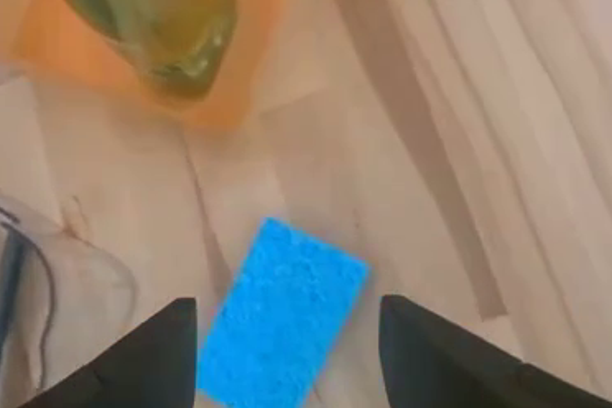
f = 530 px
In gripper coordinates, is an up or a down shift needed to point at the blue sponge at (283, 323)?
down
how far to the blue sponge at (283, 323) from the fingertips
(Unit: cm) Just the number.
18.2
